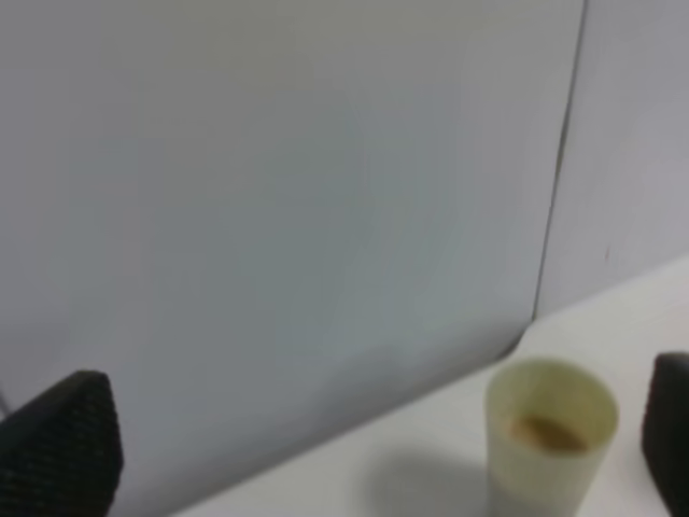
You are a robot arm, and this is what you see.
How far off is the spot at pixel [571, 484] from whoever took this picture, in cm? Depth: 40.8cm.
